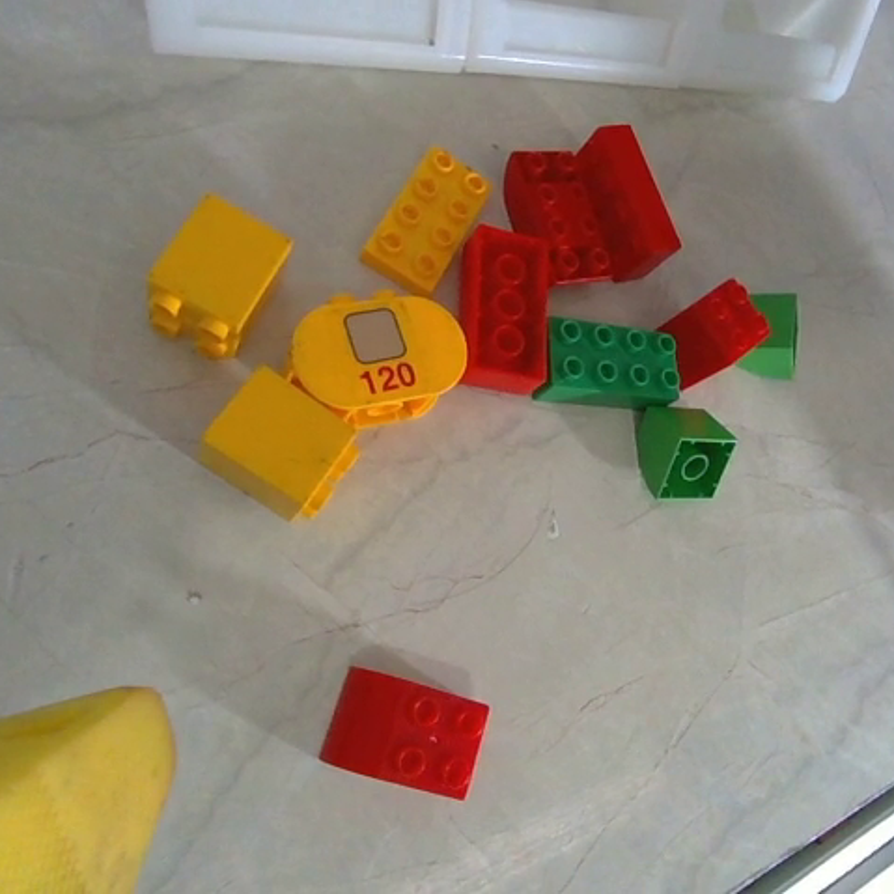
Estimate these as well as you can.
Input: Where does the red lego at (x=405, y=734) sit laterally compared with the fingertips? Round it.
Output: The horizontal offset in the image from the tool tip to the red lego at (x=405, y=734) is 0.04 meters to the left.
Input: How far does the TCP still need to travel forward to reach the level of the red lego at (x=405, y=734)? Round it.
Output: The axial distance from the jaws to the red lego at (x=405, y=734) is 0.11 meters.
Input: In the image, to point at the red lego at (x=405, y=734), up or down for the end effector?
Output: In the gripper's camera frame, the direction toward the red lego at (x=405, y=734) is down.
